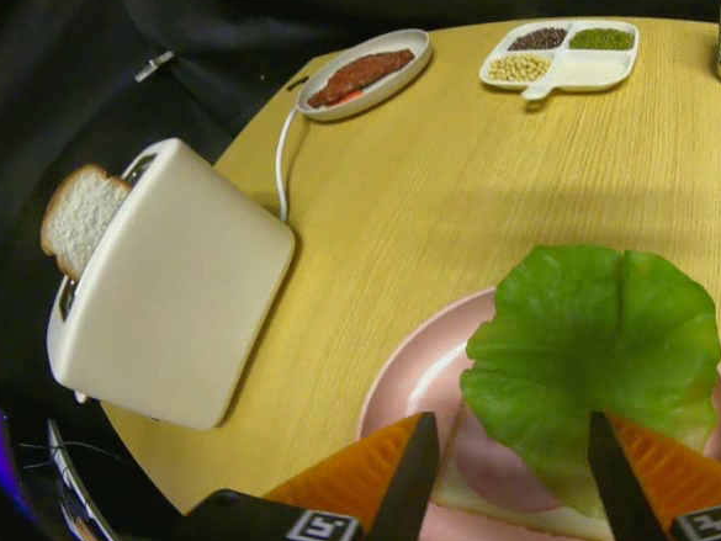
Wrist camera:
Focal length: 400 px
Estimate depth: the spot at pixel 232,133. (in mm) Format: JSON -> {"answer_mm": 974}
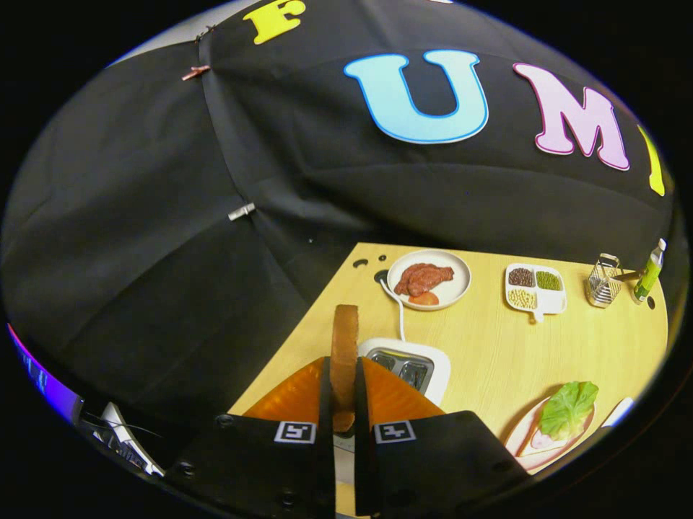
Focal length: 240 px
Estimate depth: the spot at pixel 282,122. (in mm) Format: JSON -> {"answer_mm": 571}
